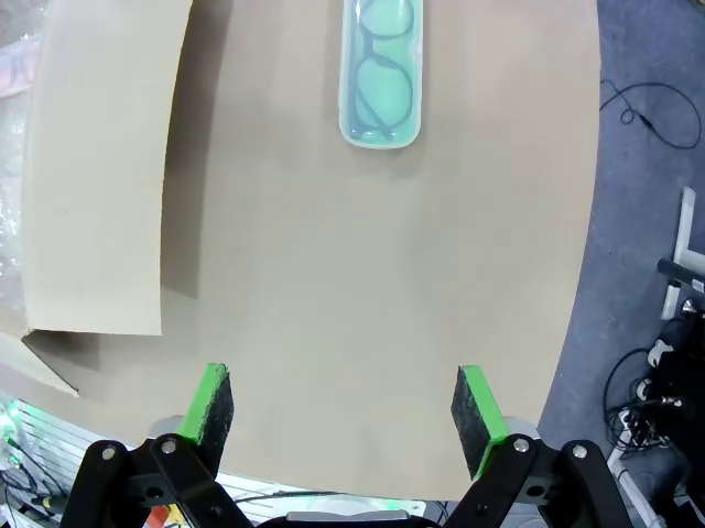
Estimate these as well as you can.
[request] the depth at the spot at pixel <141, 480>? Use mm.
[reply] 81 millimeters
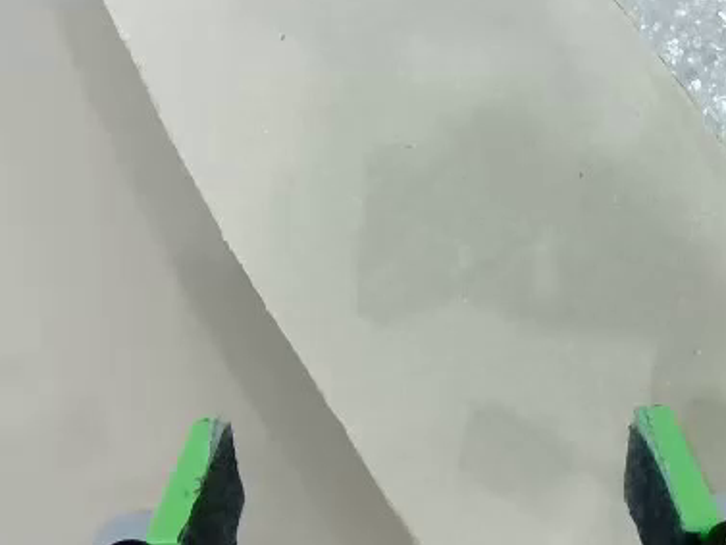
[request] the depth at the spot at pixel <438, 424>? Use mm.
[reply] 180 millimeters
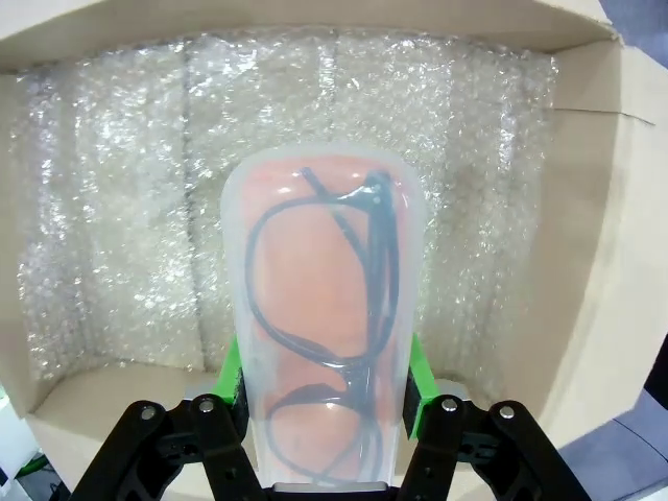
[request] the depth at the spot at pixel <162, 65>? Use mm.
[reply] 201 millimeters
